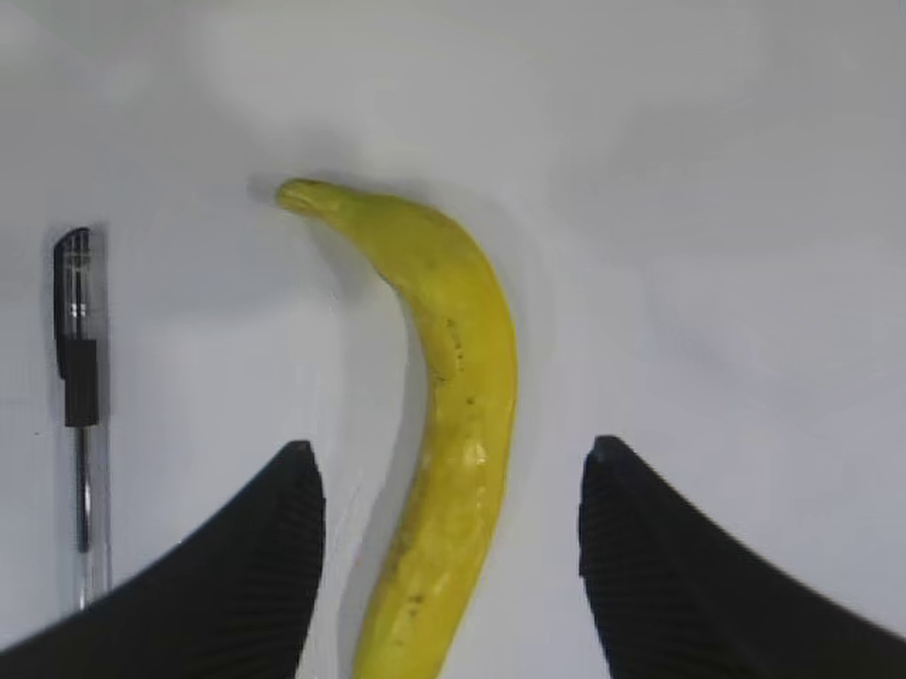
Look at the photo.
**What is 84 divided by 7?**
84 divided by 7 is 12.

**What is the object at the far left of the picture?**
It is a clear pen with a black cap clip and a black grip.

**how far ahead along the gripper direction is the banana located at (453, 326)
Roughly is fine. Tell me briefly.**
0.12 metres.

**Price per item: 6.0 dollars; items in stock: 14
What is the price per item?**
The price per item is 6.0 dollars.

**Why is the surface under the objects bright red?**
The surface is not red; it is a plain whitish grey.

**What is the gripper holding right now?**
Nothing, it is open.

